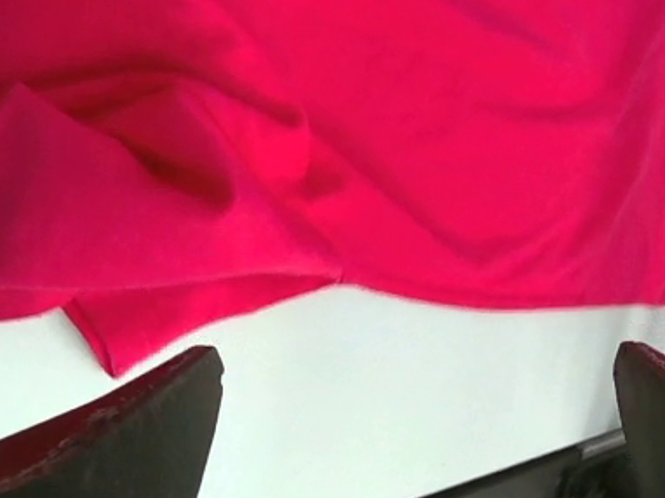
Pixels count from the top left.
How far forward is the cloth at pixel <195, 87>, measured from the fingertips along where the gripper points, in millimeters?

Around 127 mm to go.

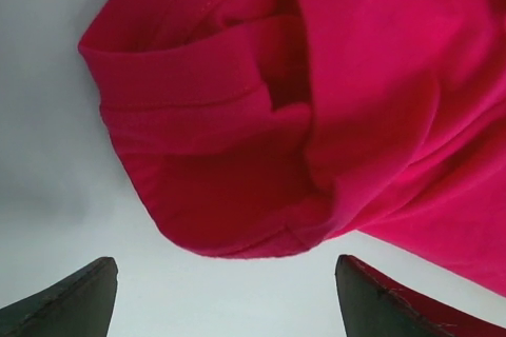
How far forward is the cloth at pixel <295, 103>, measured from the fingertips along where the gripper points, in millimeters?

Around 44 mm to go.

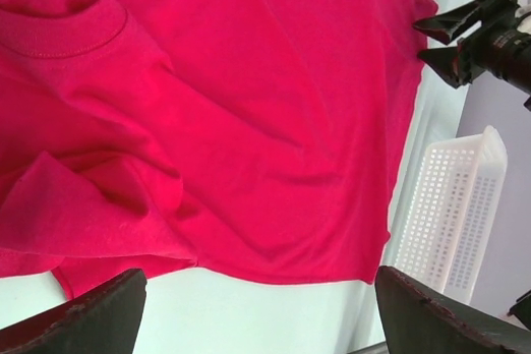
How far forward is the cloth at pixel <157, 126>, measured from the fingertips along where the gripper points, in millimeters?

Around 168 mm to go.

